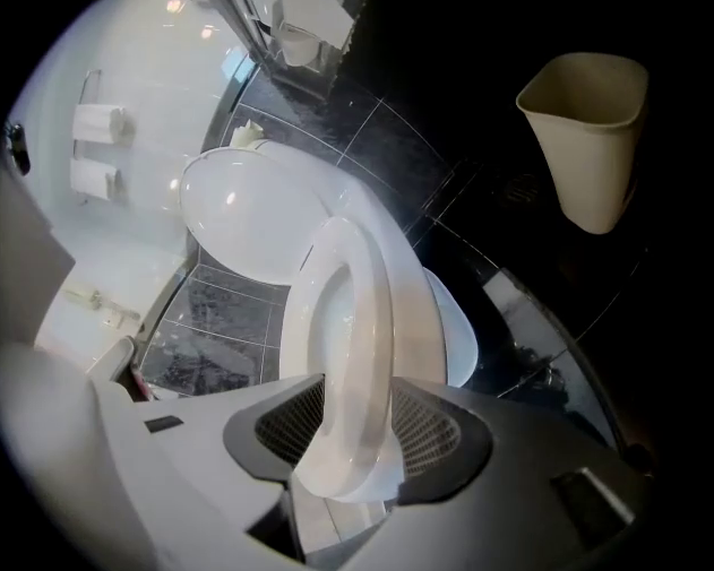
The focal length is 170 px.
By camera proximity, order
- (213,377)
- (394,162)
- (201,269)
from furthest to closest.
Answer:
(201,269)
(394,162)
(213,377)

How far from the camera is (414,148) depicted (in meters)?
0.52

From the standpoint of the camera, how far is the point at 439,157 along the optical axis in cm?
55.1

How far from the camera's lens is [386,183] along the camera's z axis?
60.3 centimetres

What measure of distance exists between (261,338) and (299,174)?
0.60 m

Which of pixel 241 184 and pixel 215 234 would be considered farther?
pixel 215 234

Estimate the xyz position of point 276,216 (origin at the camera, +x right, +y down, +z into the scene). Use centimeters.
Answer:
(-20.0, -17.3, 38.9)

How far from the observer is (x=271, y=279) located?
0.49 meters

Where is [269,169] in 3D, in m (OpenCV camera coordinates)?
(-0.195, -0.264, 0.320)

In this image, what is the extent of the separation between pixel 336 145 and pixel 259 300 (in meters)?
0.71

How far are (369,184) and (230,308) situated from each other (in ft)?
2.45

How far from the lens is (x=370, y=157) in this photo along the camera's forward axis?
1.742ft

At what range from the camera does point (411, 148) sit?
52.3cm

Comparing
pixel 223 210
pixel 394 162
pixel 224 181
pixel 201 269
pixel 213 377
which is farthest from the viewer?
pixel 201 269

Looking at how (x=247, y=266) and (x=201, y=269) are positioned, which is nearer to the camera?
(x=247, y=266)

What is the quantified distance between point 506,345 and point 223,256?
82.0cm

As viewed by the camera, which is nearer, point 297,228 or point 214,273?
point 297,228

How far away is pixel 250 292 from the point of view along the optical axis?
2.419ft

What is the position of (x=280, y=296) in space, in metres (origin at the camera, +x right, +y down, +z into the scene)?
(-0.394, 0.057, 0.833)

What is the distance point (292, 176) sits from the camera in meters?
0.33

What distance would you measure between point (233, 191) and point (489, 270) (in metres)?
0.72

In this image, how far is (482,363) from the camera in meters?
0.37

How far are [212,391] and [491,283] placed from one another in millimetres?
894
